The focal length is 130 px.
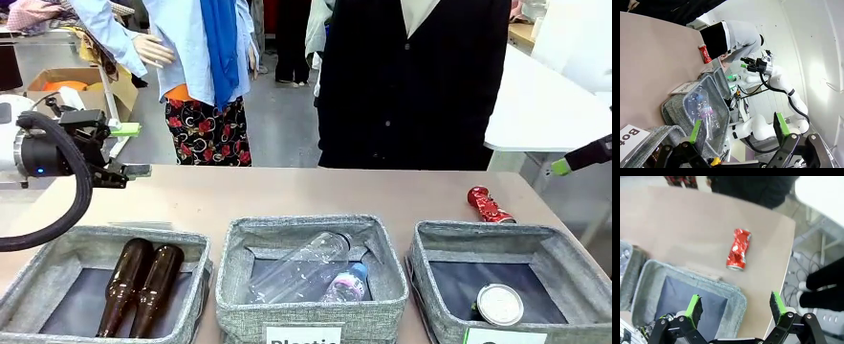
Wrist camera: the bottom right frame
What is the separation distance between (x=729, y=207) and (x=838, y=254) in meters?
1.743

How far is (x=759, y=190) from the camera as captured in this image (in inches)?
17.40

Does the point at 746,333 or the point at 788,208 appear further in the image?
the point at 788,208

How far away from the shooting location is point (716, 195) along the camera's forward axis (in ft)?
1.442

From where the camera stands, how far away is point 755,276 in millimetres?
376

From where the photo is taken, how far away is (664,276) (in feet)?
1.157

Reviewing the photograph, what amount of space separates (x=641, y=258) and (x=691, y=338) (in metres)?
0.370

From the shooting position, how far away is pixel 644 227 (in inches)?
15.86

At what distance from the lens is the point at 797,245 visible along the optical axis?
4.328 feet

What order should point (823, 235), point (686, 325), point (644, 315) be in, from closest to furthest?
1. point (686, 325)
2. point (644, 315)
3. point (823, 235)

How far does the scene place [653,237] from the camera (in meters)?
0.395

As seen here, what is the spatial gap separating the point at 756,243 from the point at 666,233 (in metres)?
0.314

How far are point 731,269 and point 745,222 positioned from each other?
16.7cm

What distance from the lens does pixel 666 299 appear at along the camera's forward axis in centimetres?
34.4

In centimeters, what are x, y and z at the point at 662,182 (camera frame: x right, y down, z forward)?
(-108.7, -124.9, 148.5)

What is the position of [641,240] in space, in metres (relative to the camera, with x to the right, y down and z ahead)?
(-0.346, -0.085, 0.391)

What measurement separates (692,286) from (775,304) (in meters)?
0.286

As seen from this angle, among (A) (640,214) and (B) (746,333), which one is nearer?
(B) (746,333)

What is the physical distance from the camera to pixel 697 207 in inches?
16.72

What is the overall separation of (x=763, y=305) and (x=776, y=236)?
230 millimetres

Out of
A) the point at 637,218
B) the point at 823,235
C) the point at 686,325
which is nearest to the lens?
the point at 686,325

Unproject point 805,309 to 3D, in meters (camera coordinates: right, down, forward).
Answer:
(0.784, 0.502, 1.131)

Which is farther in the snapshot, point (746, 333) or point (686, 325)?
point (746, 333)
